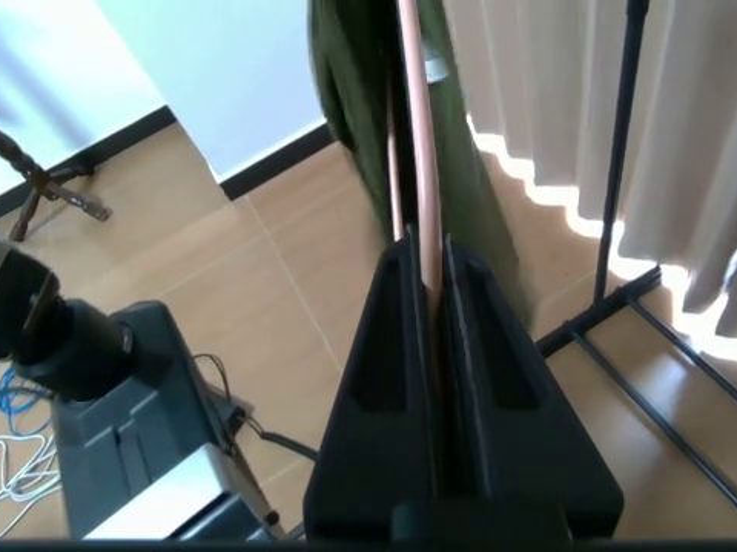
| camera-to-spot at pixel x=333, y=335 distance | 135.3 centimetres |
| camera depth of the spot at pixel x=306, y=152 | 186.7 centimetres |
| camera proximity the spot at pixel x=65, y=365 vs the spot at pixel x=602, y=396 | the spot at pixel x=65, y=365 |
